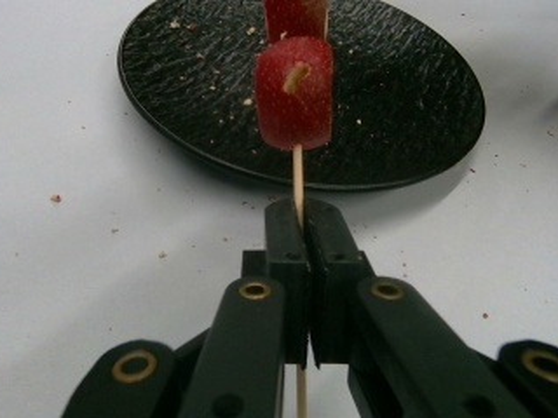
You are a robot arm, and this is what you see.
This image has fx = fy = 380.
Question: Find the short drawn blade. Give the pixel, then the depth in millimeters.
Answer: I don't see the short drawn blade anywhere in the frame.

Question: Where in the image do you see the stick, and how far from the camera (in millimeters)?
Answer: (297,182), 105 mm

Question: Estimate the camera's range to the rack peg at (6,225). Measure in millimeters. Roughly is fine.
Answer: I don't see a rack peg.

